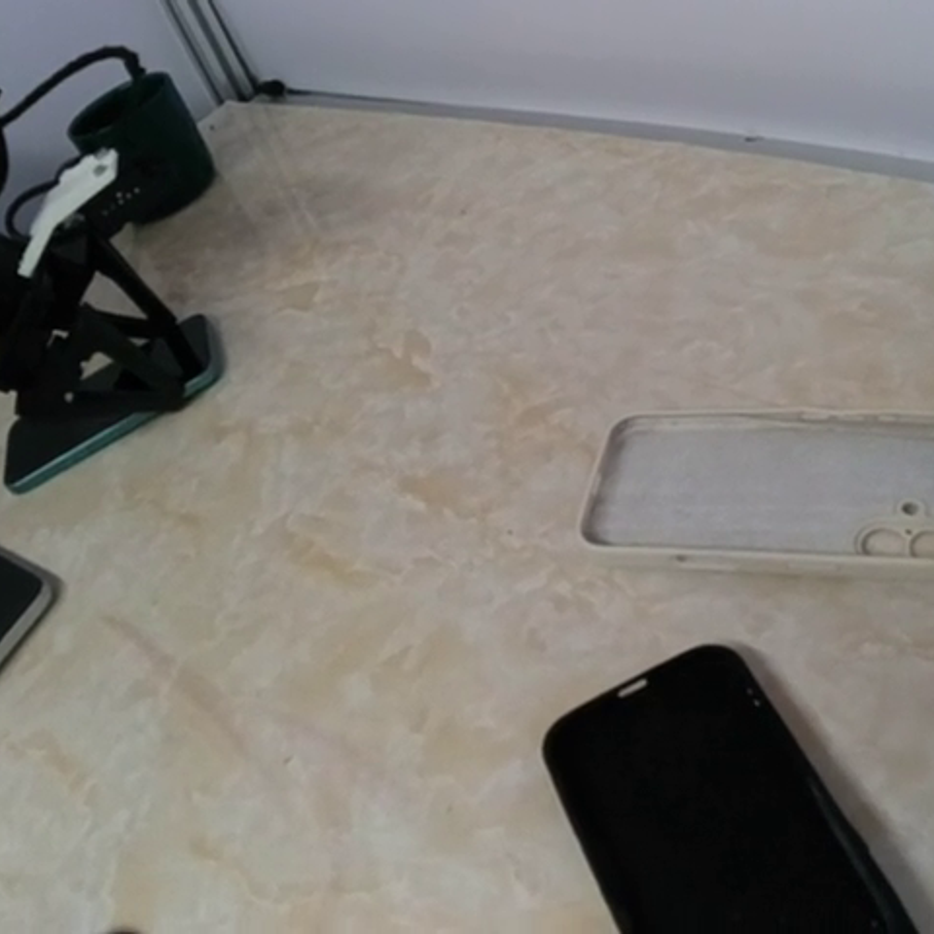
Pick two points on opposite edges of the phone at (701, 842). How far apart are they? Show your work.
True size: about 7.6 cm
Endpoints: (603, 893), (819, 782)
Size in the image = sqrt((819 - 603)^2 + (893 - 782)^2) = 243 px
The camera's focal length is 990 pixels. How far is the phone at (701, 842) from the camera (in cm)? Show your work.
Depth = focal length * true size / size in the image = 990 * 7.6 / 243 = 31.0 cm
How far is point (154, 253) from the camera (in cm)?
67.5
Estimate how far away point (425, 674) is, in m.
0.37
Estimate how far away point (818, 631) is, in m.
0.34
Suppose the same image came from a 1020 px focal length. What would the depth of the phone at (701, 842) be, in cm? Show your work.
Depth = focal length * true size / size in the image = 1020 * 7.6 / 243 = 31.9 cm
